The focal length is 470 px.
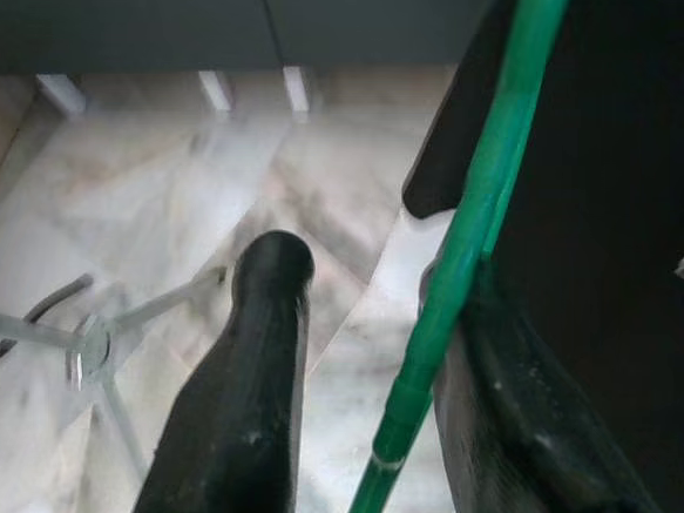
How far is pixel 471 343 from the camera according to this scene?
67 millimetres

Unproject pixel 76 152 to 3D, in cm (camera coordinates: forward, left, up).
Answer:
(90.4, 51.6, 20.4)

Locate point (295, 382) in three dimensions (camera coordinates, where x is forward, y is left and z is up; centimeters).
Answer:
(6.7, 0.7, -1.8)

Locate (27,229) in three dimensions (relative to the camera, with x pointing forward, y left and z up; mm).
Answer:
(857, 584, 50)

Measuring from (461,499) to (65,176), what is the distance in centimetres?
100.3

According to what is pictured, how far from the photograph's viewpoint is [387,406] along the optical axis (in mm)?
79

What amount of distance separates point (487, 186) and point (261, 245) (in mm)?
45

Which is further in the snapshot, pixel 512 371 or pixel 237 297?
pixel 237 297

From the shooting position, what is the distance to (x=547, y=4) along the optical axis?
0.217 feet

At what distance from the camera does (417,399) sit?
0.247ft

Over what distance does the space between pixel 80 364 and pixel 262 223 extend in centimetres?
35.8

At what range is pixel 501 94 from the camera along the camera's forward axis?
0.072 metres

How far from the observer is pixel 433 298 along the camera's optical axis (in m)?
0.073

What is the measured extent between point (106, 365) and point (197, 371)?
638 mm

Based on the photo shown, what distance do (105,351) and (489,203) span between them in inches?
26.84

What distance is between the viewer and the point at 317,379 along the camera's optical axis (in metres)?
0.647

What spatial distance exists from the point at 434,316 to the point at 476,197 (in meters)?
0.019

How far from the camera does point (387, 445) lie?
79mm

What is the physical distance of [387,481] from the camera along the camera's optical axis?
0.084 metres
